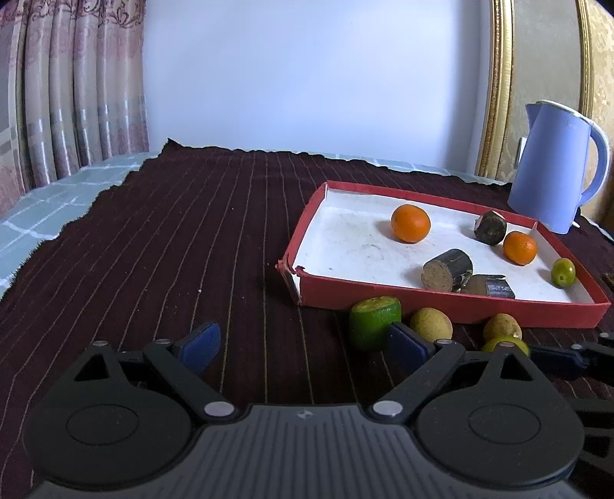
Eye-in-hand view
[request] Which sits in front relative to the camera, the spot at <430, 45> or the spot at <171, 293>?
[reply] The spot at <171, 293>.
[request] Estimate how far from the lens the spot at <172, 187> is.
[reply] 408 millimeters.
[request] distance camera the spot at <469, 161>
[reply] 766 millimeters.
